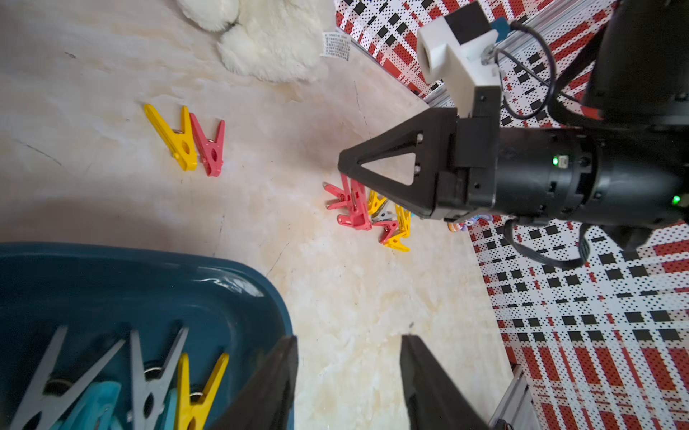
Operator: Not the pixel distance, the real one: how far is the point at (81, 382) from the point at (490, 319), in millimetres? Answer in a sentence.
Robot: The estimated distance from the point at (490, 319) to the point at (81, 382) is 648 mm.
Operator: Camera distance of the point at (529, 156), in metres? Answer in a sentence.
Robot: The point at (529, 156) lies at roughly 0.139 m from the camera.
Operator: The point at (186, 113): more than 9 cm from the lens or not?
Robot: yes
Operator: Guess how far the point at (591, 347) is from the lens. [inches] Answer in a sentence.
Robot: In this image, the depth of the point at (591, 347) is roughly 20.4 in.
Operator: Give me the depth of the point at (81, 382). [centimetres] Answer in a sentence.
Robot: The camera sees the point at (81, 382) at a depth of 12.6 cm.
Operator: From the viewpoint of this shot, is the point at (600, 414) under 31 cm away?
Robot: no
